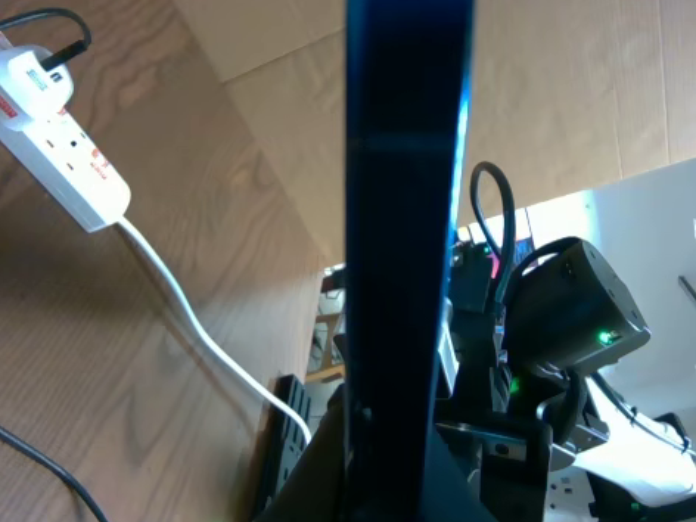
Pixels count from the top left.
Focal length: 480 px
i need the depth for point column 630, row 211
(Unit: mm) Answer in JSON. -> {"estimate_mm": 3695}
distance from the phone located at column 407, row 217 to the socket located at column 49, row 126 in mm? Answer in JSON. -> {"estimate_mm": 455}
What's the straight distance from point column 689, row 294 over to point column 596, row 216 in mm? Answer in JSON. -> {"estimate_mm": 1232}
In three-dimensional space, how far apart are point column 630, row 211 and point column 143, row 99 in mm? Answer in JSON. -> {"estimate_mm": 4001}
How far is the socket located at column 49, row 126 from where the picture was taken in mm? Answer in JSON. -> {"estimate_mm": 412}
